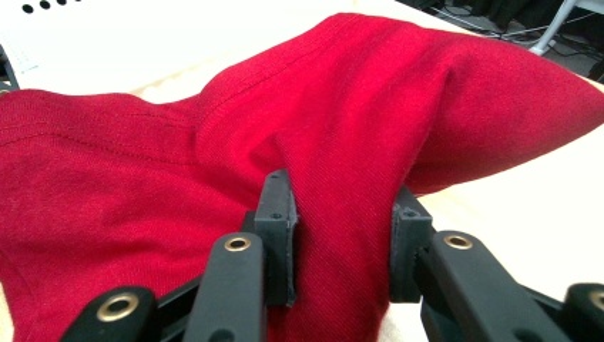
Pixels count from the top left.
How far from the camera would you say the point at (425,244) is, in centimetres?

7.4 cm

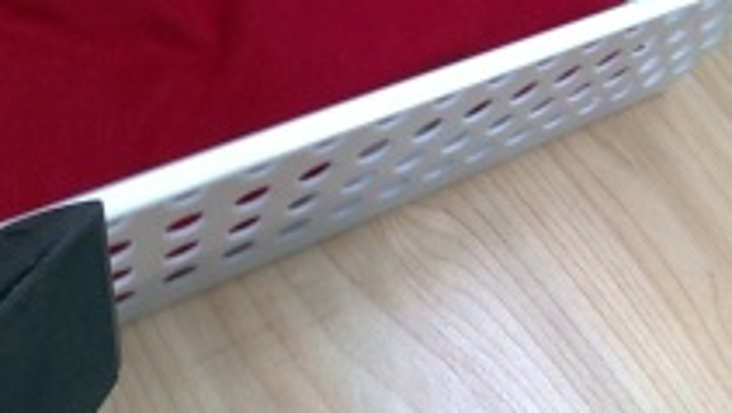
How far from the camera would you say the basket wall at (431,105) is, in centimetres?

14.8 cm

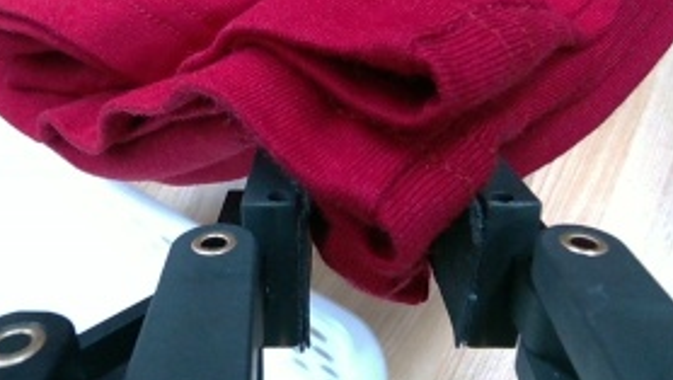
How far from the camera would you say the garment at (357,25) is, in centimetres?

7.7 cm

